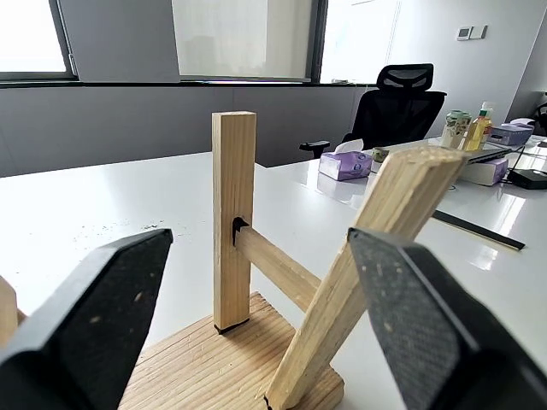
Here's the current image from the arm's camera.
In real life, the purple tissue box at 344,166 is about 6 inches long.
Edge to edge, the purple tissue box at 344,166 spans 3 inches.
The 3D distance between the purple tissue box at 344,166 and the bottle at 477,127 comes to 24 inches.
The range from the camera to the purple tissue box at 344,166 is 28 inches.
